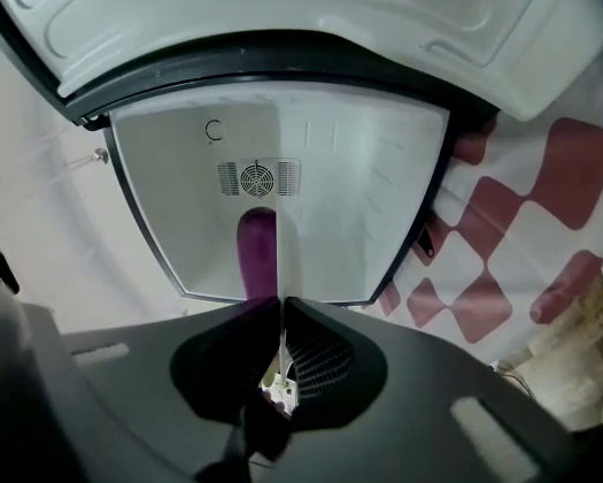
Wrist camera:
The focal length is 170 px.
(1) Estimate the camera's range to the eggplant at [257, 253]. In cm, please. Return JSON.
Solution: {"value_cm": 13.6}
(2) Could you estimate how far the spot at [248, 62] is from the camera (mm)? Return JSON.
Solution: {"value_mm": 83}
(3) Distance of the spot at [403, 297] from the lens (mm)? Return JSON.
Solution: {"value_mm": 341}
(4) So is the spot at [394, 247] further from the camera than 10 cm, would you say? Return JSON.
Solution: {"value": true}
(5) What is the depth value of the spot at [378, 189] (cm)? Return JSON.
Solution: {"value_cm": 32.5}
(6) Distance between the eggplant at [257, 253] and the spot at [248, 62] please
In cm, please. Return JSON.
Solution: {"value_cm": 14.8}
